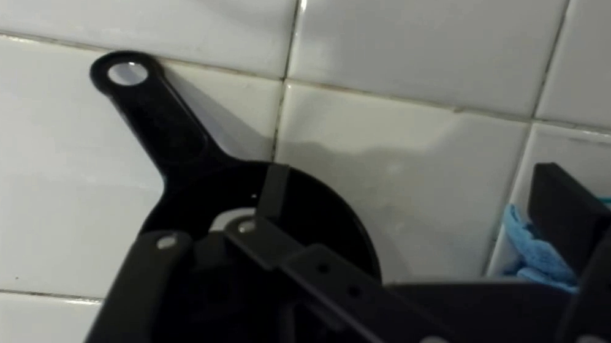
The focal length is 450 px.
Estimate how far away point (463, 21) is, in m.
0.183
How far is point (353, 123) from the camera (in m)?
0.189
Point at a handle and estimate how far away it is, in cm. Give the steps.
Location: (182, 149)
Opposite edges: (119, 51), (202, 175)
Apparent size = √((202 − 119)² + (175 − 51)²) = 149 px
Physical size ≈ 5.7 cm
Distance = focal length × physical size ÷ apparent size = 450 × 5.7 ÷ 149 = 17.2 cm
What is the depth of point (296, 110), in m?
0.185
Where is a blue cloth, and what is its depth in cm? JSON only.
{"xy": [539, 265], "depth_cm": 18.7}
